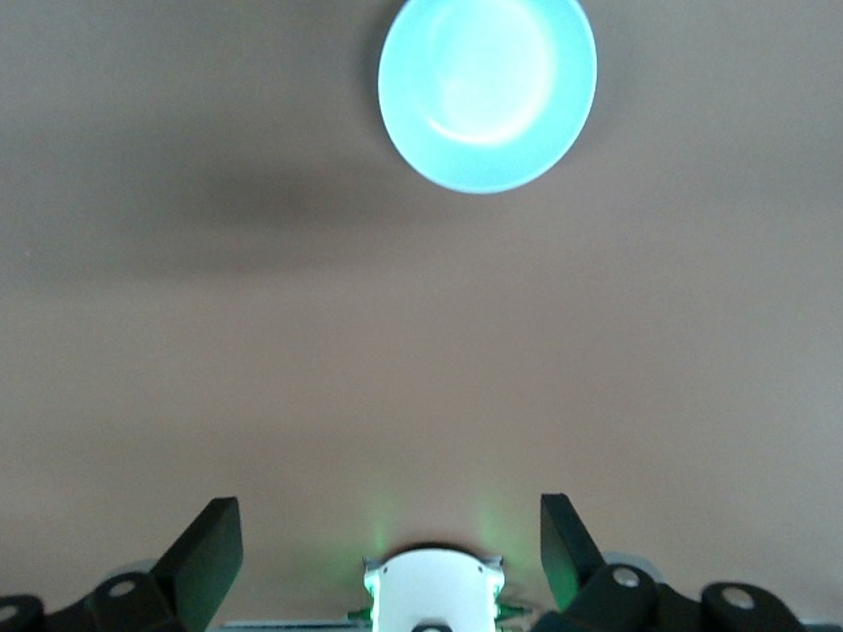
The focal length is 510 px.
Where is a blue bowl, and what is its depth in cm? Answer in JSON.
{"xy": [488, 82], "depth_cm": 31.2}
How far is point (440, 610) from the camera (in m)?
0.598
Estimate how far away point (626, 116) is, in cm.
32.5
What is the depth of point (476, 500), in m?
0.585
